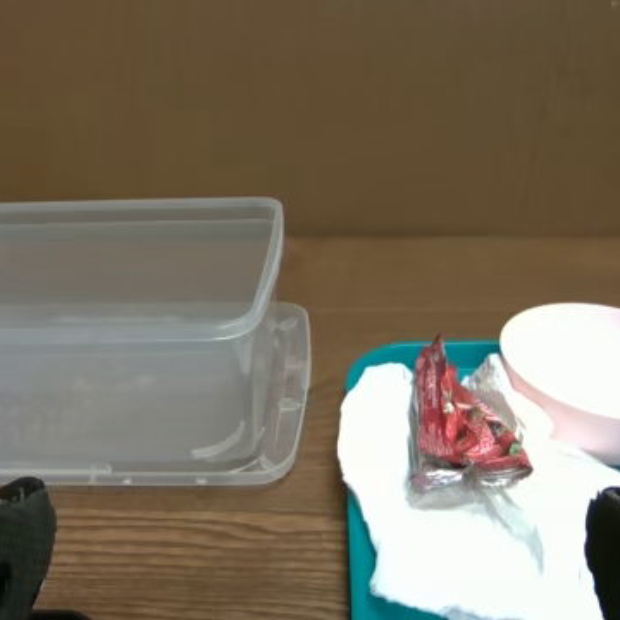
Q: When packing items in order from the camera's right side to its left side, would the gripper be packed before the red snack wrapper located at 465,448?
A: no
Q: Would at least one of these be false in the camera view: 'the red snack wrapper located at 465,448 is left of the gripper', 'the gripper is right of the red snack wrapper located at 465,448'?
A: yes
